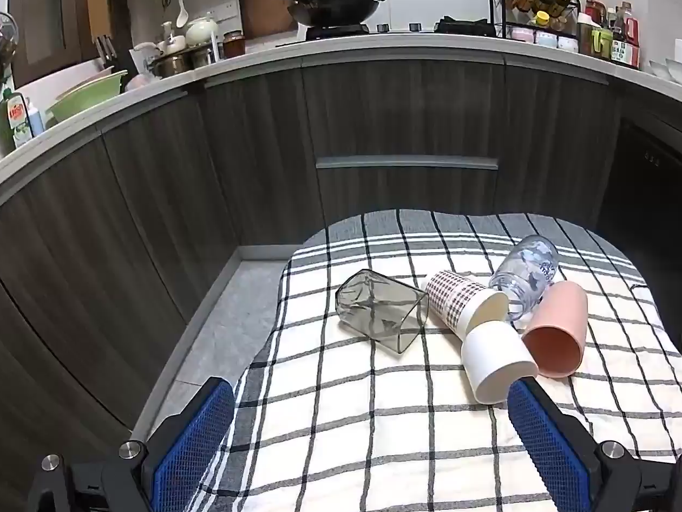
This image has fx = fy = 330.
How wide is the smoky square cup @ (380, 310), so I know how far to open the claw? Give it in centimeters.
Roughly 12.0 centimeters
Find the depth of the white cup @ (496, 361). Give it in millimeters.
Roughly 282 millimeters
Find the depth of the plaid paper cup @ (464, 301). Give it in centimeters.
Roughly 34.3 centimeters
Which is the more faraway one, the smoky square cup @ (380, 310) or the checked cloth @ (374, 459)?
The smoky square cup
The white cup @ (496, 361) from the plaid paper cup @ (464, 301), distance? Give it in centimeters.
Roughly 8.2 centimeters
